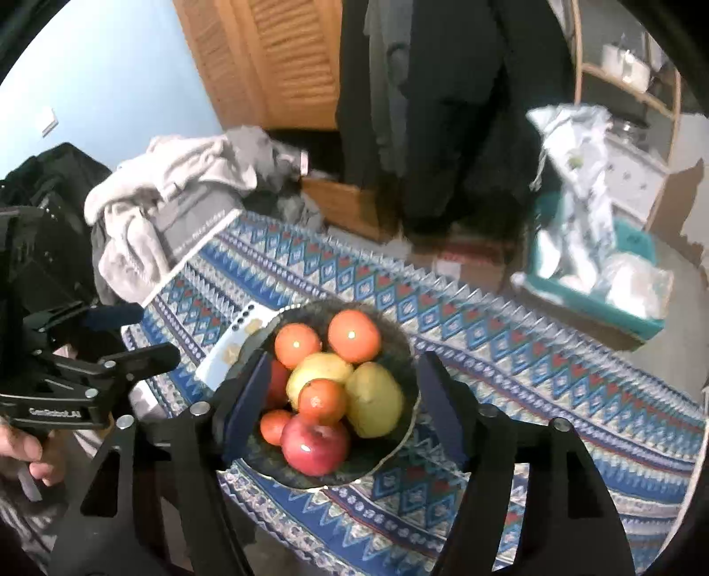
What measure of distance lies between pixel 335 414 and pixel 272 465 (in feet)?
0.347

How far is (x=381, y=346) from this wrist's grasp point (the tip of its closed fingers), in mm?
198

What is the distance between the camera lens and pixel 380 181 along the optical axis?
614 millimetres

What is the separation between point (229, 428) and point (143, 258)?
559mm

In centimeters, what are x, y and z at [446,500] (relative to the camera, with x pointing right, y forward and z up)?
(10.9, 20.7, -22.6)

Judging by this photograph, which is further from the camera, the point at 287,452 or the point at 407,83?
the point at 407,83

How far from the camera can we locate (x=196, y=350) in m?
0.407

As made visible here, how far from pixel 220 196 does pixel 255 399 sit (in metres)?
0.600

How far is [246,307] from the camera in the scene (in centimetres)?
43.8

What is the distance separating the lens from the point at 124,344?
0.424 m

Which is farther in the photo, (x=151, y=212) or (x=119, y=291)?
(x=151, y=212)

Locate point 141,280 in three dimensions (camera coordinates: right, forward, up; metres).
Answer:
(-0.436, 0.475, 0.013)

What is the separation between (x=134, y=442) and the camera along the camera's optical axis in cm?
5.3

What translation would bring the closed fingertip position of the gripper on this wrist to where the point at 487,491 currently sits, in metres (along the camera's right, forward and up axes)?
(0.032, -0.086, -0.011)

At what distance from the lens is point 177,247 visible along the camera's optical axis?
0.535 metres

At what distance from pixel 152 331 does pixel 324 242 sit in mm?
382

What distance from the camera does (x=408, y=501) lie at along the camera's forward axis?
212mm

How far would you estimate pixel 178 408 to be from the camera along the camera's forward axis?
0.324m

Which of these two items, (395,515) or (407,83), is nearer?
(395,515)

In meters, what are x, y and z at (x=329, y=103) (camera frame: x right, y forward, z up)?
(-0.035, 0.610, 0.485)

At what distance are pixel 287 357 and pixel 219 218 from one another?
425mm

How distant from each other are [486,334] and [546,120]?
345 millimetres

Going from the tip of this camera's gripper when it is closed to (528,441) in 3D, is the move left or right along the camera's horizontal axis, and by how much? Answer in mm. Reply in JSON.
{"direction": "right", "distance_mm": 55}

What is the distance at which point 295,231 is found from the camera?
501 millimetres

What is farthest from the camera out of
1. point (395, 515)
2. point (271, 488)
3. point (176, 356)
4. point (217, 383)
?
point (217, 383)

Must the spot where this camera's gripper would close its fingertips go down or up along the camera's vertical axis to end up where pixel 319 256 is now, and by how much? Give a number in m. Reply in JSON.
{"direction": "up", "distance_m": 0.088}

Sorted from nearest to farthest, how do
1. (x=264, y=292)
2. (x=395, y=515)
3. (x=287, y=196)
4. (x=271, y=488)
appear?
(x=395, y=515)
(x=271, y=488)
(x=264, y=292)
(x=287, y=196)
